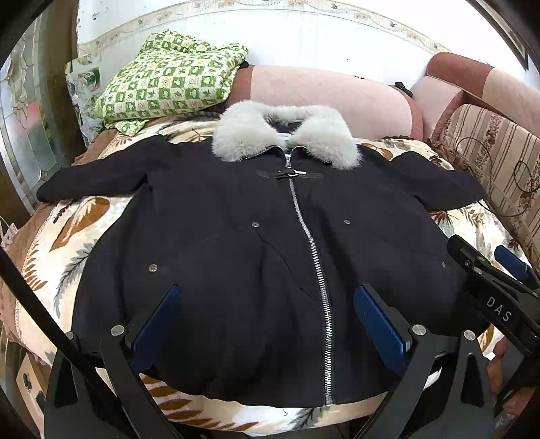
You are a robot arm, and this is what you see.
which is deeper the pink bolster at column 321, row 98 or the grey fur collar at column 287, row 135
Probably the pink bolster.
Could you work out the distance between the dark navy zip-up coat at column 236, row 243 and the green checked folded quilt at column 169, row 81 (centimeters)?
The distance is about 56.8cm.
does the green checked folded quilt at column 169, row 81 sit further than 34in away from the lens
no
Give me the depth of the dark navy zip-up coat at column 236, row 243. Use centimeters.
Estimated at 23.8cm.
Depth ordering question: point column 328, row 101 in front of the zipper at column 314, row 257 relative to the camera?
no
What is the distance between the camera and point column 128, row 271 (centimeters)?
It's 18.9cm away.
